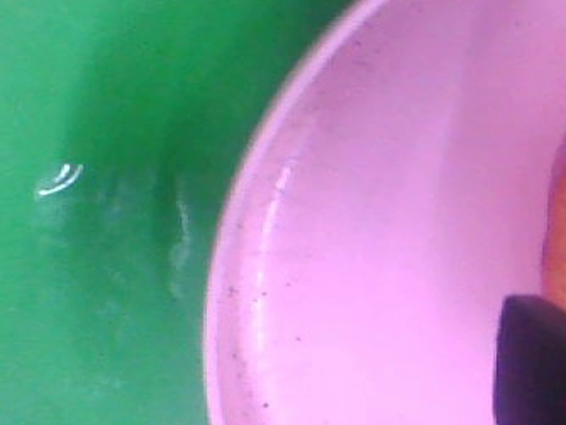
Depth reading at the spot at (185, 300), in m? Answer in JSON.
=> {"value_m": 0.229}
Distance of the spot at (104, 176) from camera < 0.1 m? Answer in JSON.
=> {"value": false}
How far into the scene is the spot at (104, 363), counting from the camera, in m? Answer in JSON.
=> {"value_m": 0.228}
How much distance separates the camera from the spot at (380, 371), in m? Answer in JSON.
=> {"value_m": 0.235}
